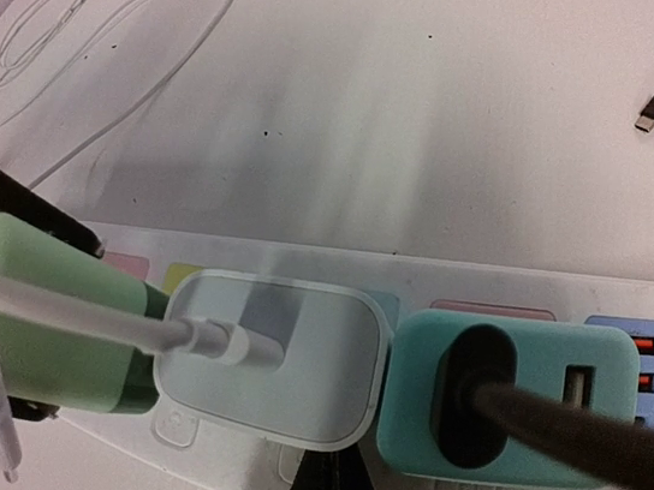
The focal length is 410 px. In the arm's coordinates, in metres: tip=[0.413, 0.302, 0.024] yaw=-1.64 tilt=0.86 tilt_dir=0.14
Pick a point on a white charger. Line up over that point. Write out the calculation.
White charger: at (275, 359)
Where the gripper would land: (356, 442)
Offset right in the image ≈ 0.002 m
Offset up in the image ≈ 0.021 m
Image right, in the arm's axes = (cos(yaw), sin(yaw)) = (cos(-1.64), sin(-1.64)) = (-0.069, -0.998)
Image up, in the arm's axes = (-sin(yaw), cos(yaw)) = (0.998, -0.069)
Move = offset right * image right + offset up * image up = 0.002 * (-0.069, -0.998) + 0.021 * (0.998, -0.069) = (0.021, -0.003) m
Target = tip + move = (0.413, 0.302) + (0.021, -0.003) = (0.434, 0.299) m
Length of the move = sqrt(0.021^2 + (-0.003)^2) = 0.021 m
Lined up to begin with (within 0.02 m)? 0.021 >= 0.02, so no
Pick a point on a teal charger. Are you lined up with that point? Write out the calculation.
Teal charger: at (541, 365)
Where the gripper would land: (356, 442)
Offset right in the image ≈ 0.043 m
Offset up in the image ≈ 0.018 m
Image right, in the arm's axes = (cos(yaw), sin(yaw)) = (cos(-1.64), sin(-1.64)) = (-0.069, -0.998)
Image up, in the arm's axes = (-sin(yaw), cos(yaw)) = (0.998, -0.069)
Move = offset right * image right + offset up * image up = 0.043 * (-0.069, -0.998) + 0.018 * (0.998, -0.069) = (0.015, -0.044) m
Target = tip + move = (0.413, 0.302) + (0.015, -0.044) = (0.428, 0.258) m
Length of the move = sqrt(0.015^2 + (-0.044)^2) = 0.046 m
Lined up (within 0.02 m)? 0.046 >= 0.02, so no
